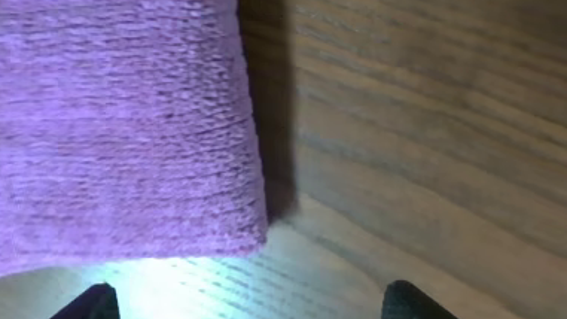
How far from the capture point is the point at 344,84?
182 millimetres

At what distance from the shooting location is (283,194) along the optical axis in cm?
19.4

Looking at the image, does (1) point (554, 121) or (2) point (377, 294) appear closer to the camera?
(1) point (554, 121)

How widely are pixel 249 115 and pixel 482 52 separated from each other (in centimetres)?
8.4

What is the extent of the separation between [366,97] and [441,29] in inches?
1.36

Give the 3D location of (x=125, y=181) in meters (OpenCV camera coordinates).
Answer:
(-0.055, 0.007, 0.165)

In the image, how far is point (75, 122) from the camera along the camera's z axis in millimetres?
161

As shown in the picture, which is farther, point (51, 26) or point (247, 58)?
point (247, 58)

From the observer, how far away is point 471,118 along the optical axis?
175 mm

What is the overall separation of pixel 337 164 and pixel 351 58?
0.040 metres

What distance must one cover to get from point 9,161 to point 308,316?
0.430 ft

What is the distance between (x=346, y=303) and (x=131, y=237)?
0.287ft

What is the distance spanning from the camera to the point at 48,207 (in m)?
0.171

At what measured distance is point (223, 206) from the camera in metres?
0.168

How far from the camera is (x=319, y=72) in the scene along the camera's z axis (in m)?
0.183

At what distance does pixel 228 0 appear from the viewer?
0.161 m

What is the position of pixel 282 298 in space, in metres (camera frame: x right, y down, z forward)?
(-0.001, 0.057, 0.201)

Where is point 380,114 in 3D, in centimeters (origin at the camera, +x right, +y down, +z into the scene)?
(3.5, -1.7, 18.1)

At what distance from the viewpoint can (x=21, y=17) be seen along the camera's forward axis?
5.97 inches

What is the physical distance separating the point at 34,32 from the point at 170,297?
123mm

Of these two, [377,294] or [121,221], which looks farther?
[377,294]
